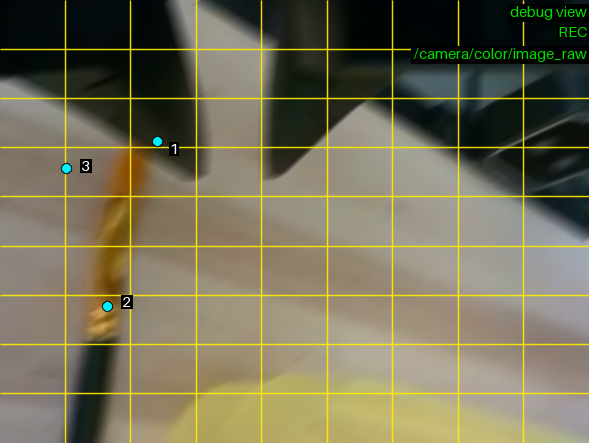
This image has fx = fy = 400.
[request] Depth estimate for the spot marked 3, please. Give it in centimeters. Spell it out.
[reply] Eleven centimetres
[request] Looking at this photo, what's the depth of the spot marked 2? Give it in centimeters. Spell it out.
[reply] Ten centimetres
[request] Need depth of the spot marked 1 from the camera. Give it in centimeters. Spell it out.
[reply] Eight centimetres
